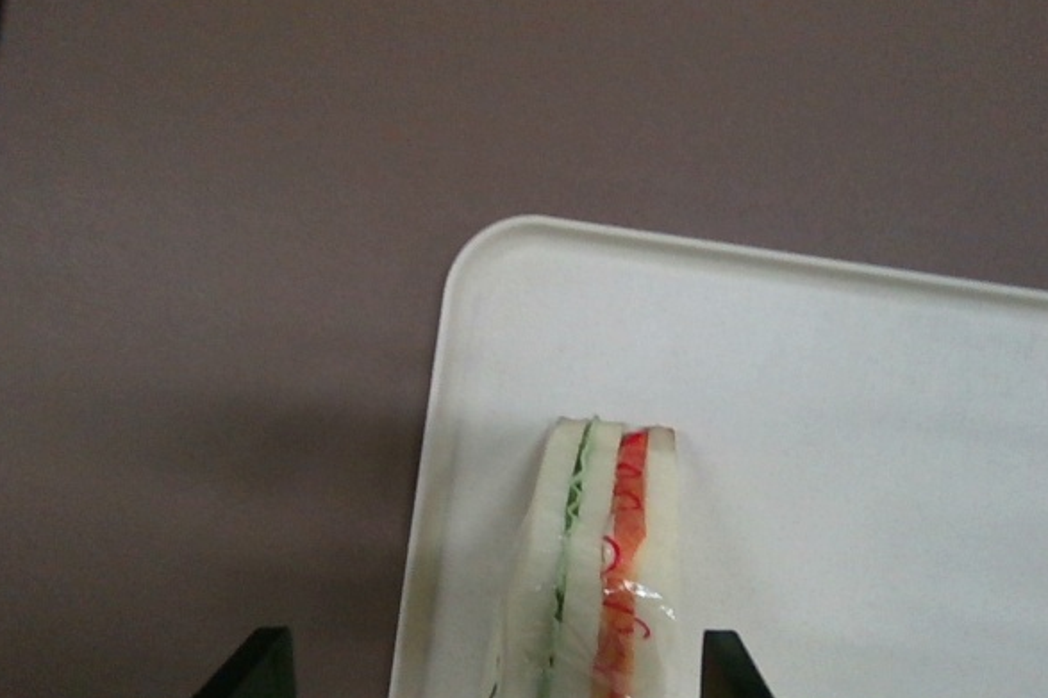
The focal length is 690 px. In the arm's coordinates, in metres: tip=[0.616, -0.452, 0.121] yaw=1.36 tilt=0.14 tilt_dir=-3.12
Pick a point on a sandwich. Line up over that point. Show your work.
Sandwich: pixel (595, 629)
Where the gripper would land: (520, 580)
Gap right in the picture ≈ 0.023 m
Gap up in the picture ≈ -0.012 m
Picture right, in the arm's axes = (cos(yaw), sin(yaw)) = (cos(1.36), sin(1.36)) = (0.209, 0.978)
Picture up, in the arm's axes = (-sin(yaw), cos(yaw)) = (-0.978, 0.209)
Move = gap right · picture right + gap up · picture up = 0.023 · (0.209, 0.978) + (-0.012) · (-0.978, 0.209) = (0.017, 0.020) m
Target = tip + move = (0.616, -0.452) + (0.017, 0.020) = (0.633, -0.432) m
Length of the move = √(0.017² + 0.020²) = 0.026 m
Already lined up (within 0.02 m)? 0.026 ≥ 0.02, so no
